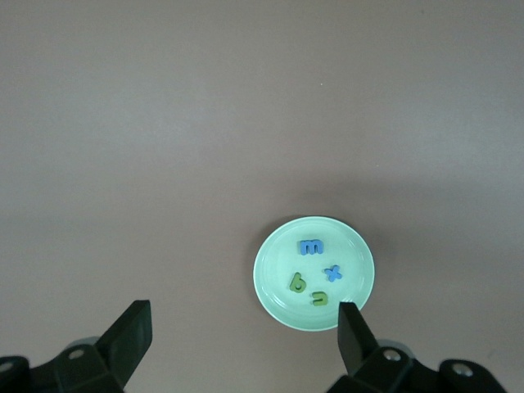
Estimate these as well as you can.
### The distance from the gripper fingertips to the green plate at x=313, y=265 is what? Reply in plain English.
roughly 15.6 inches

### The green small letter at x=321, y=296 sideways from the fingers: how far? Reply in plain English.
4.2 inches to the right, approximately.

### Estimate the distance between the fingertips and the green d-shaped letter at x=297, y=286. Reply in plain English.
About 15.7 inches.

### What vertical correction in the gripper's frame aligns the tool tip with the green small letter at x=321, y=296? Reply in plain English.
Go 5.4 inches down.

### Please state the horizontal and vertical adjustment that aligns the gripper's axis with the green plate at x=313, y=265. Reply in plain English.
Move the gripper 3.7 inches to the right and 3.3 inches down.

